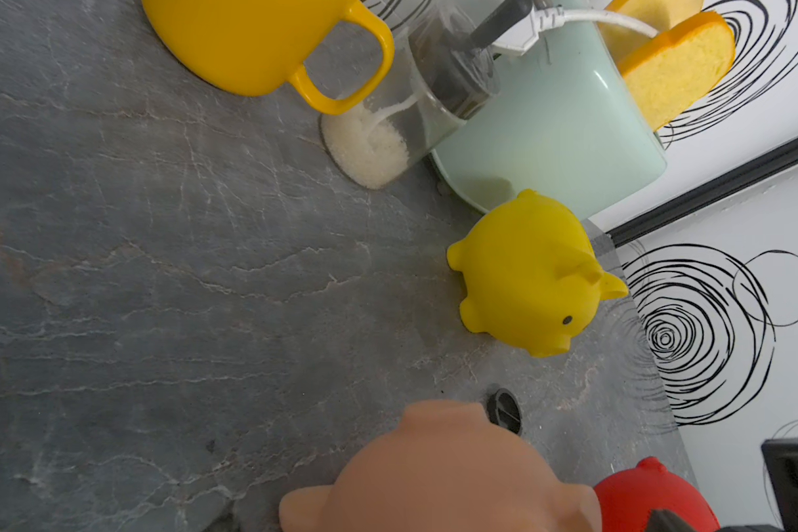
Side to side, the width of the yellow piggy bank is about 11.2 centimeters.
